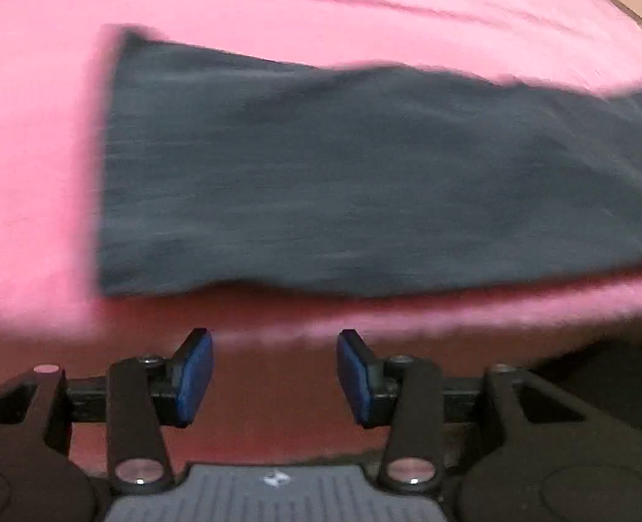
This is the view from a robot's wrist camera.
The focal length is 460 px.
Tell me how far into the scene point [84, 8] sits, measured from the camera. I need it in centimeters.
I'd say 29.1 cm.
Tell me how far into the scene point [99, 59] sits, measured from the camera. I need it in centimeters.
I'd say 25.1 cm.
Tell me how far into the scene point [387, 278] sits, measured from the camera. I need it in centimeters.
I'd say 16.8 cm.
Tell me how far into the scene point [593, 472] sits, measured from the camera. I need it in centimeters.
I'd say 5.9 cm.
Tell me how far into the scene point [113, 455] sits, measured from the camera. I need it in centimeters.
I'd say 6.5 cm.
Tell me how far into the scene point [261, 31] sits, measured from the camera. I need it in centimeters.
I'd say 31.2 cm.
